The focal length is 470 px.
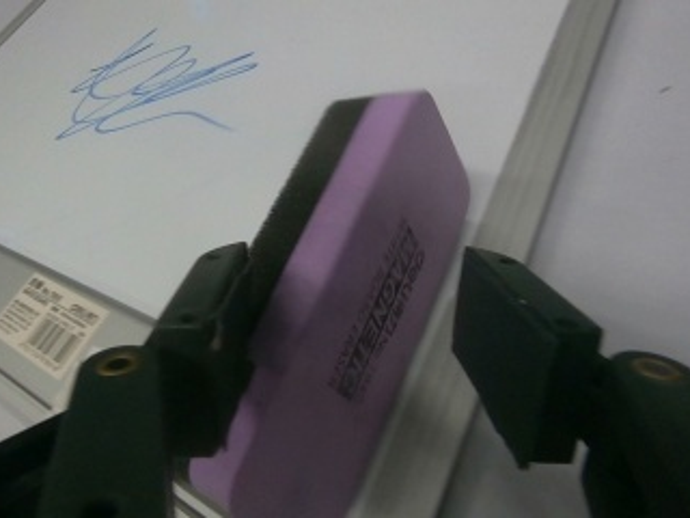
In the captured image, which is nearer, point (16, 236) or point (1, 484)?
point (1, 484)

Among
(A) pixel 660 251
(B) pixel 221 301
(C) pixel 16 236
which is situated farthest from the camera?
(C) pixel 16 236

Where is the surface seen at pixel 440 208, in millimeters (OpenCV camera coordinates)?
(26, -14, 130)

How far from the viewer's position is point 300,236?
9.4 centimetres

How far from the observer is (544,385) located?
0.071 m

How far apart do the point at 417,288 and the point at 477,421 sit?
44mm

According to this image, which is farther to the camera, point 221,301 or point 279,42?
point 279,42

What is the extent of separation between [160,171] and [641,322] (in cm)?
20.4

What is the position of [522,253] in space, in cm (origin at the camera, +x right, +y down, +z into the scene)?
(5.5, -0.2, 15.2)

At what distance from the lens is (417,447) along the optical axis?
13.0 centimetres

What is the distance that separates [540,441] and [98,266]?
0.194m

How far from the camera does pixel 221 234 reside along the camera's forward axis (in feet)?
0.634

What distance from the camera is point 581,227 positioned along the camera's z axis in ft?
0.526

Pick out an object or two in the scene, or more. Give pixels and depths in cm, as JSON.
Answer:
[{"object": "purple eraser", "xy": [359, 268], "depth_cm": 9.5}]

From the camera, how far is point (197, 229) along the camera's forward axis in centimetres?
19.8

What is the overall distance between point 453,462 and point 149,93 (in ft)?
0.807

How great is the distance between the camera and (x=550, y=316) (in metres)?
0.073

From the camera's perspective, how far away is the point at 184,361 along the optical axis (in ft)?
0.221
